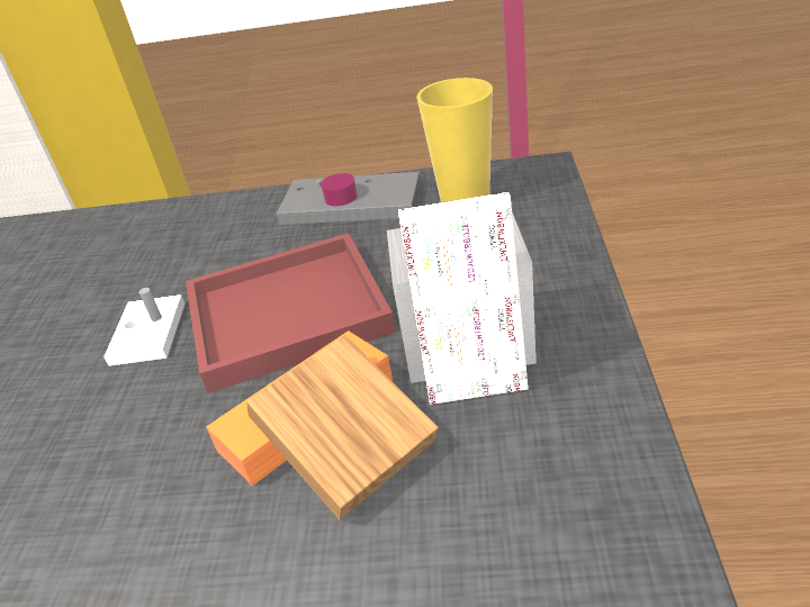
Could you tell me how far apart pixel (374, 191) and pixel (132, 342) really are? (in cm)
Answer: 27.7
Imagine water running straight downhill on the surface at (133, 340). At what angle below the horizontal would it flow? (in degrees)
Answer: 0
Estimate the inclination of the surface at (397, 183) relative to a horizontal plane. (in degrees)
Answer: 0
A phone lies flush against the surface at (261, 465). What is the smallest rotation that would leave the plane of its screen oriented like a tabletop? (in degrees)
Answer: 90
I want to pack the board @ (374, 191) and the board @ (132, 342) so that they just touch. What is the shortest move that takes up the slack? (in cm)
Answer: 13.8
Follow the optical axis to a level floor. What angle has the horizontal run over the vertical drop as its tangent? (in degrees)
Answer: 53
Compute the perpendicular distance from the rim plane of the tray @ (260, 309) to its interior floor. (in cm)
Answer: 1.4
